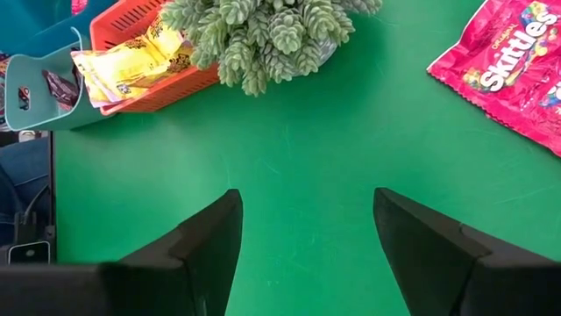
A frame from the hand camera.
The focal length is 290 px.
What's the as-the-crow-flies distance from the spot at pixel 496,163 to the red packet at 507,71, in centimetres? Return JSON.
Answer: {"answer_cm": 6.5}
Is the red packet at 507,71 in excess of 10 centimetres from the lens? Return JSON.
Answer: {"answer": true}
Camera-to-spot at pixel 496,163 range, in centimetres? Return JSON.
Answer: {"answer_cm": 20.4}
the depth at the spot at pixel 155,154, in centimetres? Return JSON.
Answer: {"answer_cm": 34.0}
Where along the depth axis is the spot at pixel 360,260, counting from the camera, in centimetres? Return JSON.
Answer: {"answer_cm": 23.7}
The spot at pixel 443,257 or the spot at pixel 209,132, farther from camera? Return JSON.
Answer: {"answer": "spot at pixel 209,132"}
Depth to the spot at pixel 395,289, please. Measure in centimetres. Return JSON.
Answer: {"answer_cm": 22.4}
